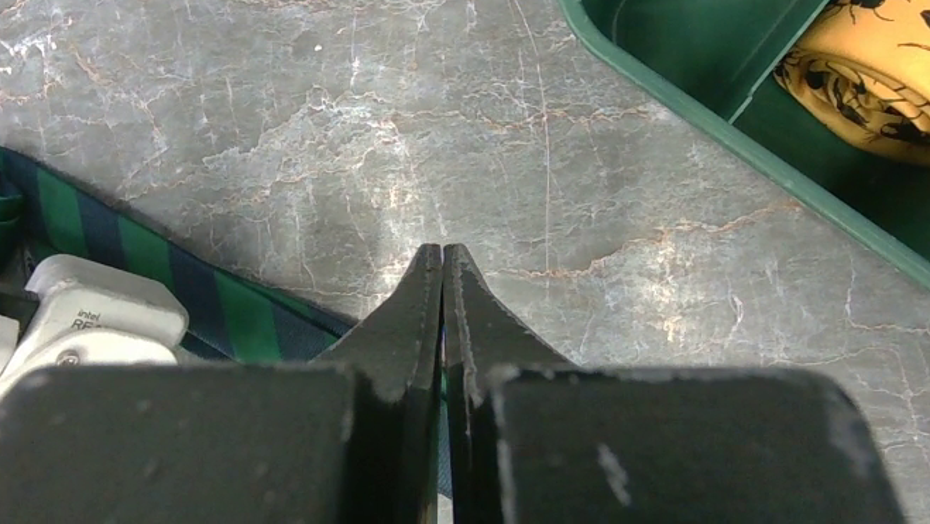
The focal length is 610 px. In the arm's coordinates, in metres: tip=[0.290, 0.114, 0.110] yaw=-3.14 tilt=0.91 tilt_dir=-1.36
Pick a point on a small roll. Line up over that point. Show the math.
Small roll: pixel (916, 68)
Going straight down, the gripper lands at: (510, 226)
Gap right in the picture ≈ 0.108 m
Gap up in the picture ≈ 0.045 m
Picture right, in the arm's axes = (cos(yaw), sin(yaw)) = (cos(-3.14), sin(-3.14)) = (-1.000, -0.002)
Picture up, in the arm's axes = (-sin(yaw), cos(yaw)) = (0.002, -1.000)
Move = gap right × picture right + gap up × picture up = 0.108 × (-1.000, -0.002) + 0.045 × (0.002, -1.000) = (-0.108, -0.045) m
Target = tip + move = (0.290, 0.114) + (-0.108, -0.045) = (0.182, 0.069) m
Length of the move = √((-0.108)² + (-0.045)²) = 0.117 m
Lined up to begin with (within 0.02 m)? 0.117 ≥ 0.02, so no
